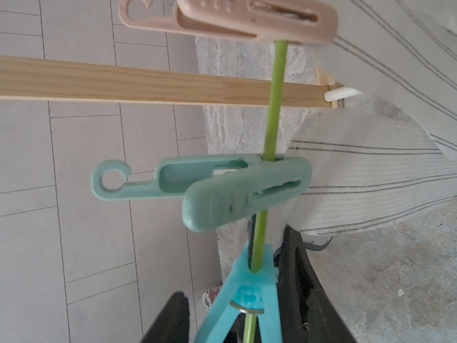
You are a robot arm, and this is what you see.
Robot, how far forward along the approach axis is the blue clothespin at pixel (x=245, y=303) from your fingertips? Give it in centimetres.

1.4

